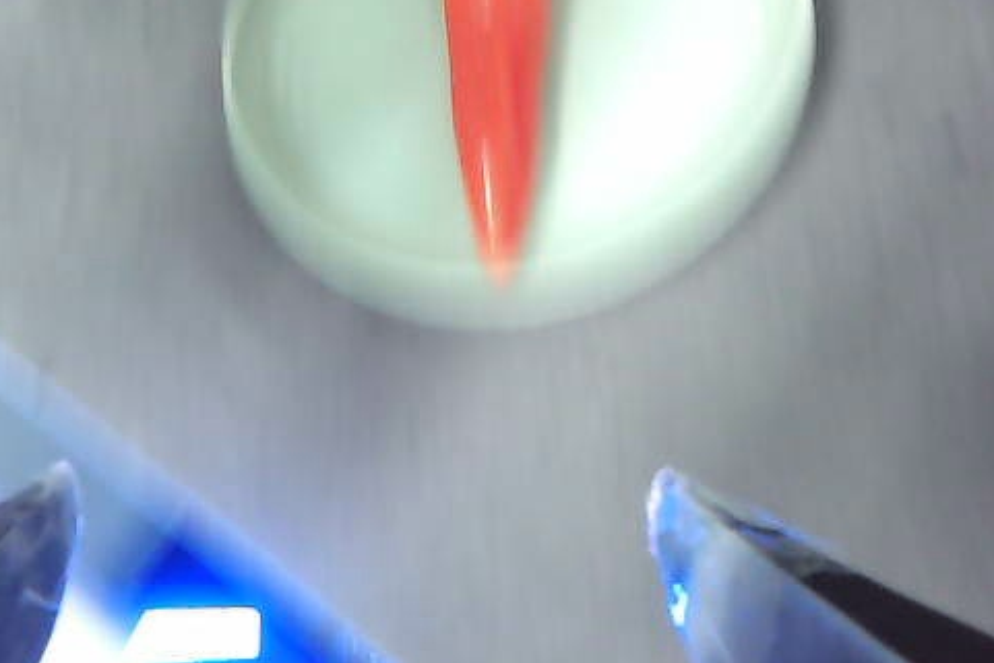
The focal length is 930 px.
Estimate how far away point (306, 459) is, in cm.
33.0
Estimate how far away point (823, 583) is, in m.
0.074
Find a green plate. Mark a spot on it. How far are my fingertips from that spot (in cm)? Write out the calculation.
Where the fingertips would meet: pixel (369, 497), depth ≈ 13.4 cm
Green plate: pixel (680, 67), depth ≈ 31.7 cm
Forward = object depth - fingertip depth = 31.7 - 13.4 = 18.3 cm
Right of the fingertips ≈ 10.5 cm
Down from the fingertips ≈ -11.1 cm
Straight-line distance = √(forward² + right² + down²) = √(18.3² + 10.5² + (-11.1)²) = 23.8 cm
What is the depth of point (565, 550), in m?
0.301
